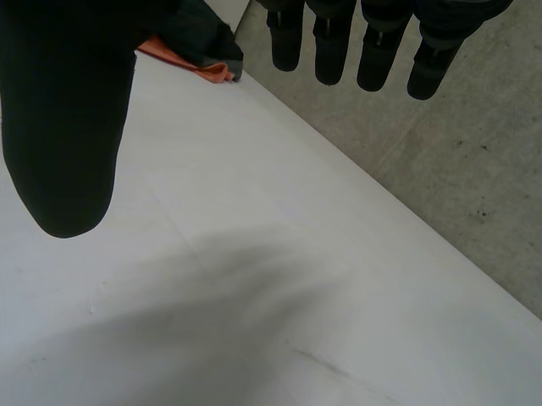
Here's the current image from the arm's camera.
Please determine how far apart point 378,325 and point 514,310 are. Measure in cm. Format: JSON
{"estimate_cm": 36.5}
Where along the depth axis is point 507,200, counting from the camera in cm? Format: JSON
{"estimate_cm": 56.2}
Estimate the distance that separates point 440,88 and point 513,94. Measure in cm. Format: JSON
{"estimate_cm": 11.6}
Would point 513,94 be more than 34 cm from the camera in this shot? Format: JSON
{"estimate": true}
Which of point 440,88 and point 355,278 is the camera farther from? Format: JSON
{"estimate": "point 440,88"}
Measure point 507,200 to point 355,278, straight line. Measure in cm. Format: JSON
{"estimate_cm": 41.4}
which is deeper point 121,285 or point 514,310
Format: JSON
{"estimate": "point 514,310"}
Estimate how far from the lens point 378,325 is. Measure in cm. Format: JSON
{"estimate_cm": 27.7}
